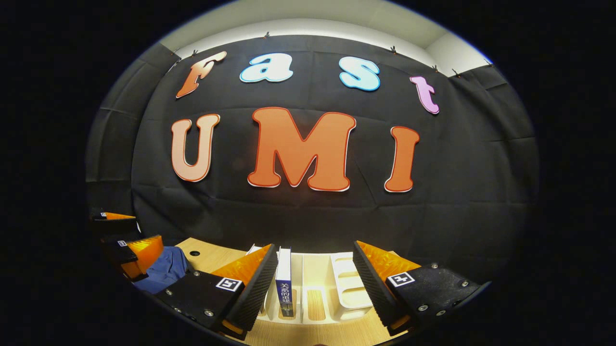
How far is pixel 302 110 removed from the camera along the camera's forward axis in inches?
18.09

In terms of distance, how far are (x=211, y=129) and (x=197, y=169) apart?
0.17 metres

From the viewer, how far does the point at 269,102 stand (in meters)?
0.45

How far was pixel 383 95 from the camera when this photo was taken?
0.47 meters

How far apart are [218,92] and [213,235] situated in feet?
2.23

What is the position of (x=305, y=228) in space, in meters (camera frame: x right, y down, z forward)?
(0.006, 0.165, 0.552)

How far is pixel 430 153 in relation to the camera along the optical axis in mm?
531

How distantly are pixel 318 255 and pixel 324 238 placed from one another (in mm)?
199

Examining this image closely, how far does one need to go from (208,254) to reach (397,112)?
1.03 metres

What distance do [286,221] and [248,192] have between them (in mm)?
176

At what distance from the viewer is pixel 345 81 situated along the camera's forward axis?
453mm

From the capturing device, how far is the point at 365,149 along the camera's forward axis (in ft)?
1.65

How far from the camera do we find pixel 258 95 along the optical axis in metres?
0.45

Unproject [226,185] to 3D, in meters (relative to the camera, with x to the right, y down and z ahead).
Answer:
(-0.272, -0.011, 0.508)

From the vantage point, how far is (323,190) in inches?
20.42

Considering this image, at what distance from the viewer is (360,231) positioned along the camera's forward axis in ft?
1.86

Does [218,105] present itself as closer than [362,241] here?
Yes

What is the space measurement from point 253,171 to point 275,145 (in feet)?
0.39

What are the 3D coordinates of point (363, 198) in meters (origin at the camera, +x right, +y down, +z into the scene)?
(0.212, 0.043, 0.537)
